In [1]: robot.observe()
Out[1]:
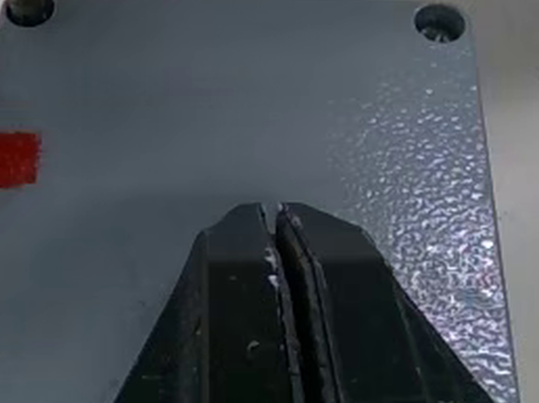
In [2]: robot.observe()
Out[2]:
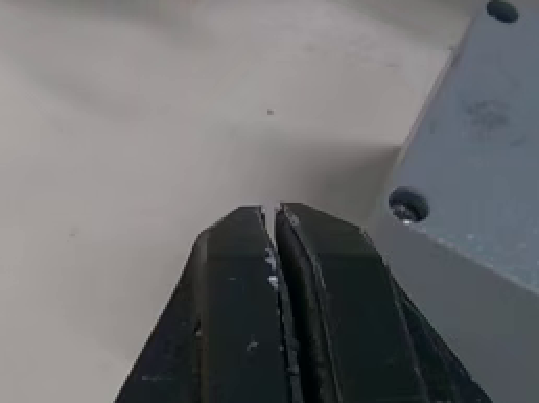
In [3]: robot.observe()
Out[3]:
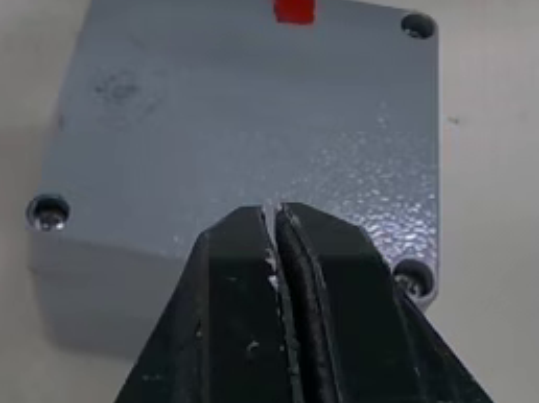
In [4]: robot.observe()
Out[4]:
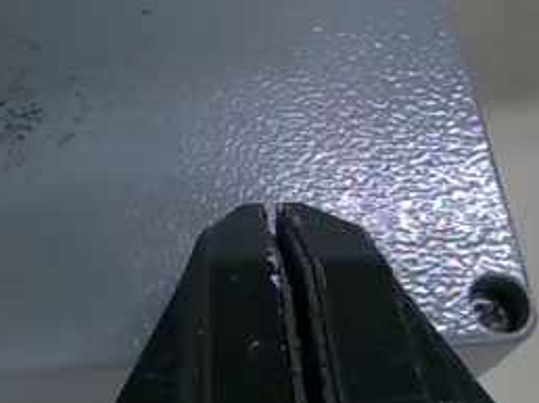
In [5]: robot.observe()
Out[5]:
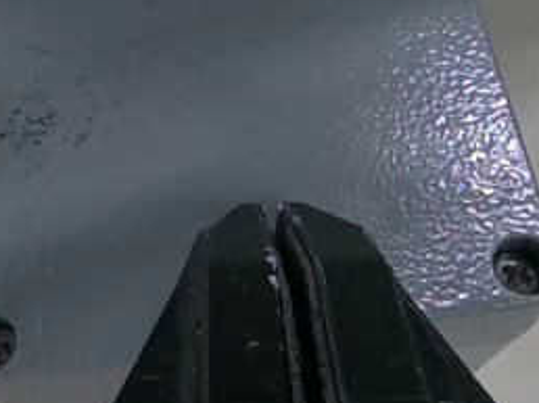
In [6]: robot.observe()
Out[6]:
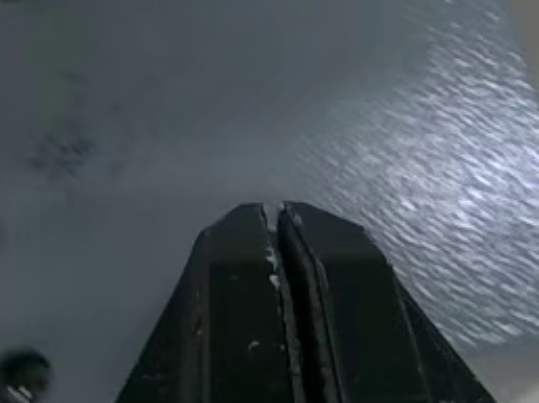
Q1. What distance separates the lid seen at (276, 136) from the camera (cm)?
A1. ~10.9 cm

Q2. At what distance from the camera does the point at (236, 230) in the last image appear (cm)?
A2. ~9.0 cm

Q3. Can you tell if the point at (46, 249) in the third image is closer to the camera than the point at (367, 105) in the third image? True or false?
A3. True

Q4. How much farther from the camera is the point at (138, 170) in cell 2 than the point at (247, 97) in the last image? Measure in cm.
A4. 10.0 cm

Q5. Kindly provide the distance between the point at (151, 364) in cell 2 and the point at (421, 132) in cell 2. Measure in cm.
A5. ~10.5 cm

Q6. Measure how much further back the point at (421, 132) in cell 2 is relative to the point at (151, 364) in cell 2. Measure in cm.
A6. ~9.4 cm

